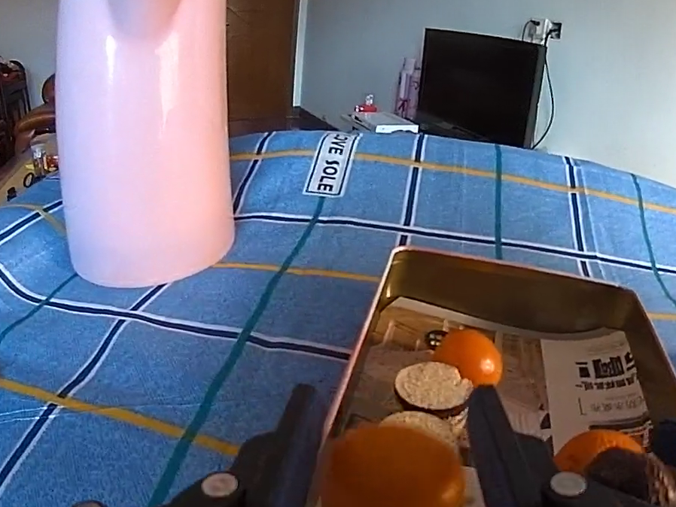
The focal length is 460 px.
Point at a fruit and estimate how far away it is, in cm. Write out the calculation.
Location: (466, 349)
Opposite edges: (443, 338), (501, 372)
Span in the image = sqrt((501 - 443)^2 + (372 - 338)^2) = 67 px
Actual span ≈ 3.3 cm
Depth = focal length * actual span / span in the image = 460 * 3.3 / 67 = 22.7 cm
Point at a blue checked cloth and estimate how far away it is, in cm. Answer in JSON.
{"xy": [119, 396], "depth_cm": 19.2}
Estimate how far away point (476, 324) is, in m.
0.278
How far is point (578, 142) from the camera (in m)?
1.559
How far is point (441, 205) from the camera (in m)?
0.399
